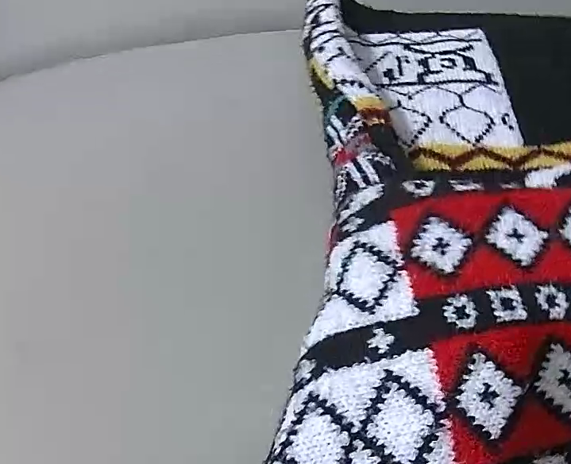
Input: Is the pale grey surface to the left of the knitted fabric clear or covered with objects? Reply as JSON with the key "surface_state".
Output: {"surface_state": "clear"}
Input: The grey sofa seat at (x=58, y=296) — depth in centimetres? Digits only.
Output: 28.9
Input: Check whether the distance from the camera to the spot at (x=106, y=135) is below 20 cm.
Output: No.
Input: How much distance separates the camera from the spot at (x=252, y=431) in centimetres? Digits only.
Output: 21.2
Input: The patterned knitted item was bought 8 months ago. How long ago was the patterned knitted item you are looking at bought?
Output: It was bought 8 months ago.
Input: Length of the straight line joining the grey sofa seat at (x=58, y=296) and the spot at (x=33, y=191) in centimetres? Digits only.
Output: 11.4
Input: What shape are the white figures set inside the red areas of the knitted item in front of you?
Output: They are diamond-shaped.
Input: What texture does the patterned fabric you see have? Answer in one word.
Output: Knitted
